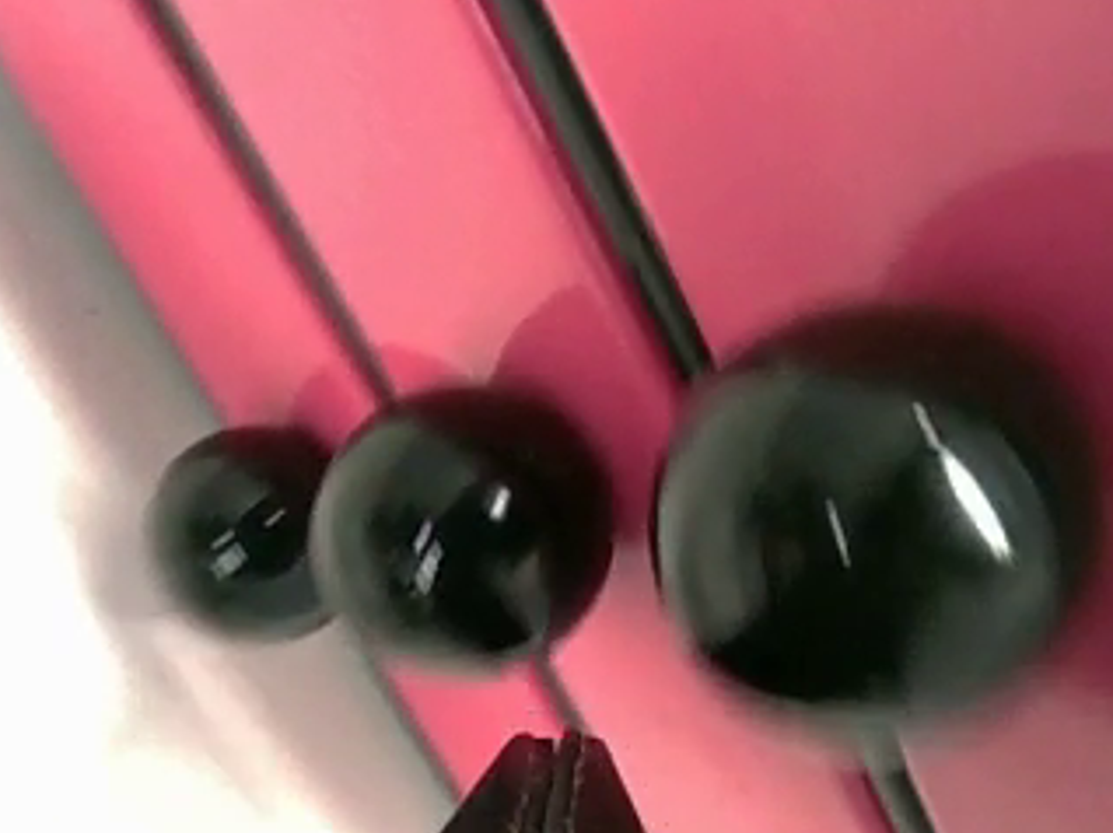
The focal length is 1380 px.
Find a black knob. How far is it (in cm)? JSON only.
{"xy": [460, 537], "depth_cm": 13.5}
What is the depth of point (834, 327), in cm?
9.5
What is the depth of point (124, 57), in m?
0.165
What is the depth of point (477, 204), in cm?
13.0
